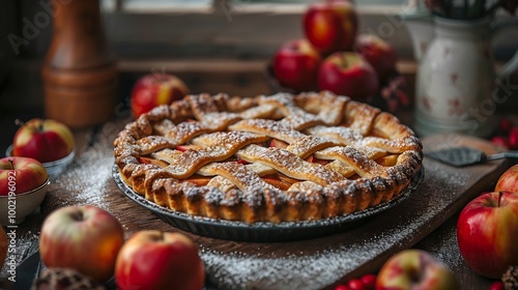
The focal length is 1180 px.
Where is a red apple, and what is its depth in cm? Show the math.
Pixel: (82, 240)
Opposite edges: (41, 232), (119, 249)
Apparent size = sqrt((119 - 41)**2 + (249 - 232)**2) = 80 px
Physical size ~ 6.4 cm
Distance = focal length * physical size / apparent size = 1180 * 6.4 / 80 = 94.4 cm
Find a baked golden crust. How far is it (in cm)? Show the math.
Pixel: (267, 156)
Opposite edges: (114, 154), (421, 156)
Apparent size = sqrt((421 - 114)**2 + (156 - 154)**2) = 307 px
Physical size ~ 28.4 cm
Distance = focal length * physical size / apparent size = 1180 * 28.4 / 307 = 109.2 cm
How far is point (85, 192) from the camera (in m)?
1.134
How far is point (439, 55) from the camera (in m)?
1.301
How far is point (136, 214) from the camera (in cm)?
108.2
